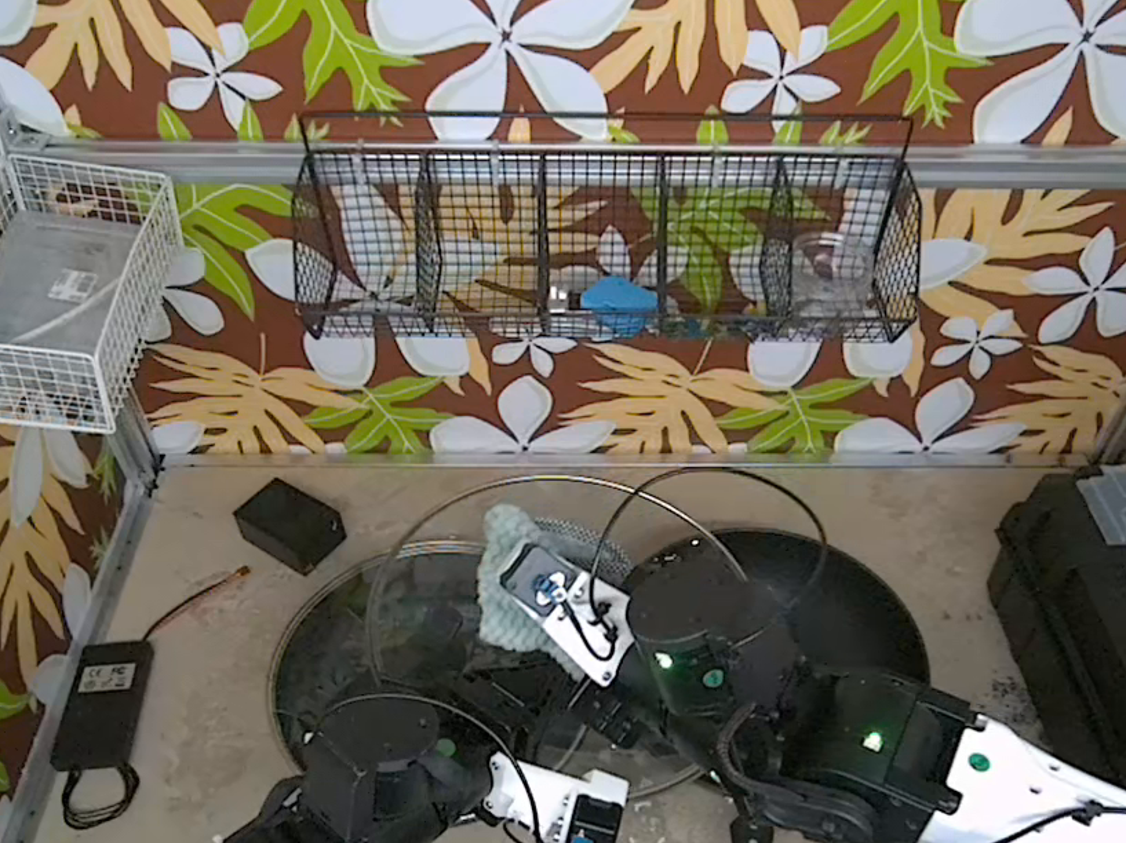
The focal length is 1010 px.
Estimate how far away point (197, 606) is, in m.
1.096
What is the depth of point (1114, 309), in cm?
110.2
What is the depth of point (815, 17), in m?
0.860
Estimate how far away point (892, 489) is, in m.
1.204
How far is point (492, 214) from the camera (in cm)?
98.7
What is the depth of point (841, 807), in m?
0.468
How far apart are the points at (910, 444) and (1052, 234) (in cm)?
30.6
